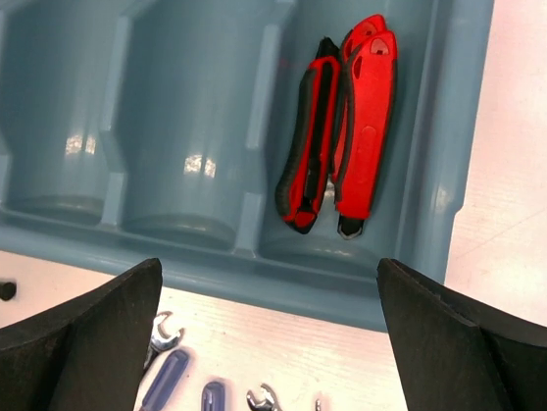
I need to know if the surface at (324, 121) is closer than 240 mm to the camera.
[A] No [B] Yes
A
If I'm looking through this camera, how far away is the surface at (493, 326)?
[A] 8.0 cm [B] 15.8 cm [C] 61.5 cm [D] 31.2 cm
A
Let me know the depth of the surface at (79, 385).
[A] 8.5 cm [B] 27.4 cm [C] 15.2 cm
A
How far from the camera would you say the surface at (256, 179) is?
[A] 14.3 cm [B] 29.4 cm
B
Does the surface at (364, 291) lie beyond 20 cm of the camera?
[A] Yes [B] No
A
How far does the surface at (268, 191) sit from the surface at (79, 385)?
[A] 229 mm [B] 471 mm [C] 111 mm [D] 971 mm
A
